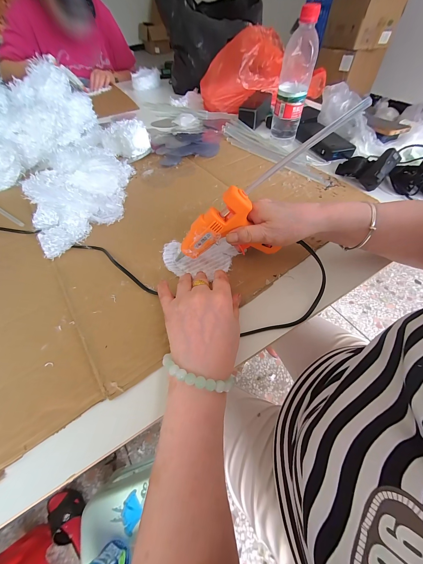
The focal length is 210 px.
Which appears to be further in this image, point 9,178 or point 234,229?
point 9,178

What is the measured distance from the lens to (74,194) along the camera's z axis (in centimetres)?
35.0

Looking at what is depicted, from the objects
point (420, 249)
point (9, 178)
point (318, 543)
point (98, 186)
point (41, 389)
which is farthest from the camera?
point (9, 178)

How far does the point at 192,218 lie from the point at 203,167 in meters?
0.184

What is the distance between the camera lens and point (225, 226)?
26.5 centimetres

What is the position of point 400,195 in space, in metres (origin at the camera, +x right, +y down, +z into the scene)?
(0.367, -0.169, 0.409)

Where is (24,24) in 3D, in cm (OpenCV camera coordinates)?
(-72.7, -100.1, 81.8)

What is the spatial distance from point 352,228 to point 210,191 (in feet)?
0.891

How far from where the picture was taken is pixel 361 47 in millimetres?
1701

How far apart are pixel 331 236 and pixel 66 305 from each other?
37.0 cm

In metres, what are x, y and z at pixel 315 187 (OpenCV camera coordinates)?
(0.209, -0.189, 0.421)

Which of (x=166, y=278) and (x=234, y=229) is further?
(x=166, y=278)

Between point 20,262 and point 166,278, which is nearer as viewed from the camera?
point 166,278

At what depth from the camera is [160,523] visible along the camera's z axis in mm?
153

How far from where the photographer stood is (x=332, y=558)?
113mm

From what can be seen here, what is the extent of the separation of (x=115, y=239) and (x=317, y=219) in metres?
0.307

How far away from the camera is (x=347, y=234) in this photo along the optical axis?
270mm

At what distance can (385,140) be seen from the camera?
49.3 cm

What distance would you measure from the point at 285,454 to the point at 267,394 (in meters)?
0.735

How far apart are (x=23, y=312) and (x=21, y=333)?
36 millimetres

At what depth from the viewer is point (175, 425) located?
0.598 ft

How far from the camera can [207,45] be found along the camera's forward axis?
0.670 meters

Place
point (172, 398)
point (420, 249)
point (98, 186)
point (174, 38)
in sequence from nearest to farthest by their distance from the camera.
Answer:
point (172, 398) < point (420, 249) < point (98, 186) < point (174, 38)
